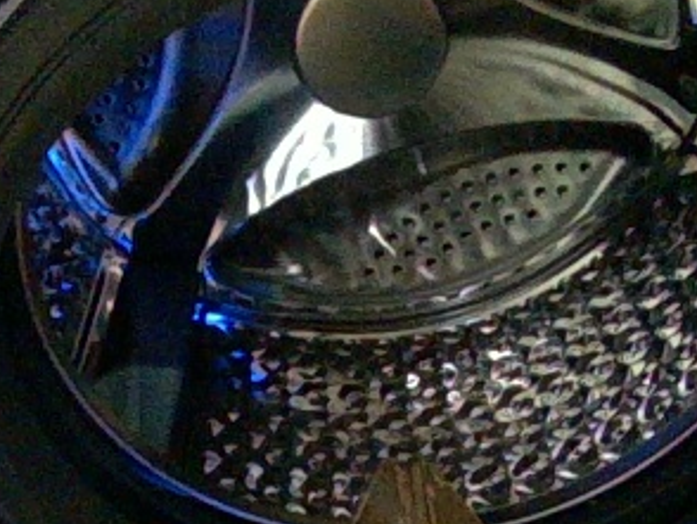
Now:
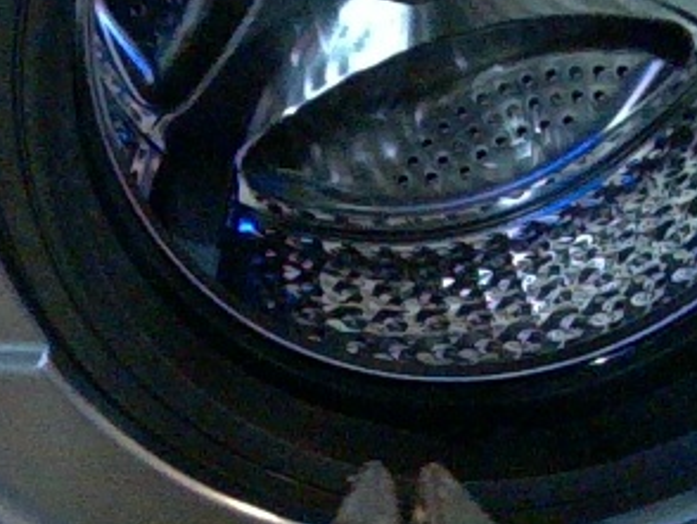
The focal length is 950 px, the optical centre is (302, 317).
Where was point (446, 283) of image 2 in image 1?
[413, 382]
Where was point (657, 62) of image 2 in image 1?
[619, 160]
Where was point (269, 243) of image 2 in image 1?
[235, 341]
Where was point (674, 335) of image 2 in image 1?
[610, 503]
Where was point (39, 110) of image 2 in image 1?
out of view
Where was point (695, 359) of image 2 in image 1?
out of view
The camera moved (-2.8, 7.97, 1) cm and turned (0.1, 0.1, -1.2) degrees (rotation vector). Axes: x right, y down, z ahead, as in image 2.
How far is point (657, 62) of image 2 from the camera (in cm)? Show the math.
Same point in image 1: (619, 160)
Lens distortion: small
Without the rotation = (619, 160) rotated by (-0.1, -0.1, 1.2) degrees = (620, 168)
Disparity in y = 168 - 62 = 106 px
Pixels from centre = 168 - 317 = -149 px
Depth = (focal length * move down - pixels from centre * move ahead) / disparity = (950 * 7.97 - (-149) * 1) / 106 = (7571.5 - (-149)) / 106 = 7720.5 / 106 = 72.8 cm
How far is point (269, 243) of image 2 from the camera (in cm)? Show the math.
Same point in image 1: (235, 341)
Lens distortion: small
Without the rotation = (235, 341) rotated by (-0.1, -0.1, 1.2) degrees = (233, 341)
Disparity in y = 341 - 243 = 98 px
Pixels from centre = 341 - 317 = 24 px
Depth = (focal length * move down - pixels from centre * move ahead) / disparity = (950 * 7.97 - 24 * 1) / 98 = (7571.5 - 24) / 98 = 7547.5 / 98 = 77.0 cm
